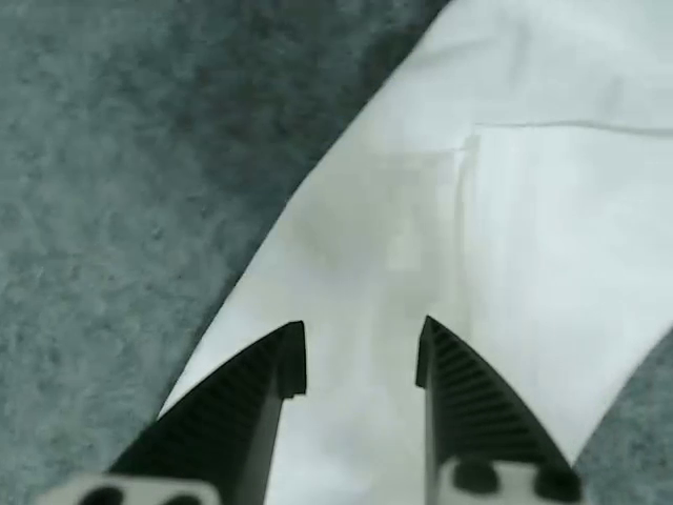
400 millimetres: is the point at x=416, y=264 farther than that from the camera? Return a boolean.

false

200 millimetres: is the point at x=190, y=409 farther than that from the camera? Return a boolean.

false

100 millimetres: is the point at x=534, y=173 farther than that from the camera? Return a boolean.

true

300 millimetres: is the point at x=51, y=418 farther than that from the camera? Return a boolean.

false

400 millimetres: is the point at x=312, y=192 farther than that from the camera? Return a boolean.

false

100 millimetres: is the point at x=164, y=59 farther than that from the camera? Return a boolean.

true

